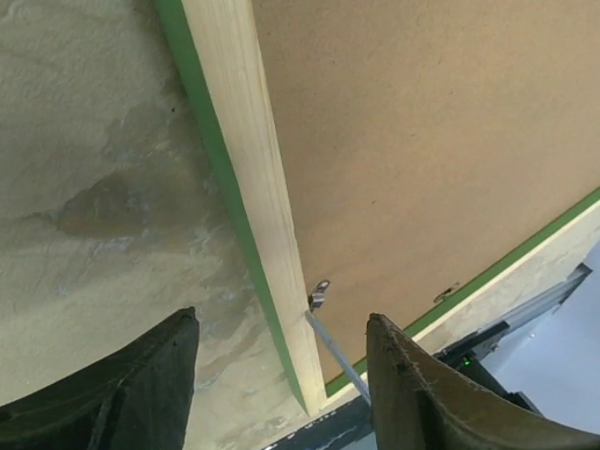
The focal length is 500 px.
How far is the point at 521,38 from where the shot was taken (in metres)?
0.189

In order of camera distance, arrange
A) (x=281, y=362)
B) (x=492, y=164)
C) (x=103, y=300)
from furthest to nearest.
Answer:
(x=281, y=362)
(x=492, y=164)
(x=103, y=300)

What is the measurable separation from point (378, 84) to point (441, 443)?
0.390 feet

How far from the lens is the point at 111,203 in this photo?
0.144 m

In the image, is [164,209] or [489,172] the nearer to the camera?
[164,209]

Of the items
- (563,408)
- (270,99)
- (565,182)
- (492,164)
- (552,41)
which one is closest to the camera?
(270,99)

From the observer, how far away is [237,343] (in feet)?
0.795

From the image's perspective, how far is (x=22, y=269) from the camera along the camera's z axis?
5.57 inches

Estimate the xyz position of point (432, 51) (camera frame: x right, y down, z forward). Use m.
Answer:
(0.044, -0.057, 0.164)

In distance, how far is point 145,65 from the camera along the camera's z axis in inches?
4.86

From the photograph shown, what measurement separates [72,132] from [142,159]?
0.021m

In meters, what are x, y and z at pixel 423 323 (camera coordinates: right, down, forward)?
(0.086, 0.069, 0.345)

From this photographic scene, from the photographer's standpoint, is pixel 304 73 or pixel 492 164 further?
pixel 492 164

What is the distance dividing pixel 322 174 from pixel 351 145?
0.046 feet

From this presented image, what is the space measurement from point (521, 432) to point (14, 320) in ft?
0.479

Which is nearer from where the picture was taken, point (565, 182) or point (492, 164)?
point (492, 164)

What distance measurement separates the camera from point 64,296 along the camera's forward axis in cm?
15.7

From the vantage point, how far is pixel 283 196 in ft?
0.515

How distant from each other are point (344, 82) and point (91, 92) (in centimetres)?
7.1

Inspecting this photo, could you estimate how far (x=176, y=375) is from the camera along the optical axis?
0.395ft

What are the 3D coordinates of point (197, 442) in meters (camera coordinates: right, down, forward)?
(-0.061, 0.130, 0.295)

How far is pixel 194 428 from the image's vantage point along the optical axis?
28.0cm
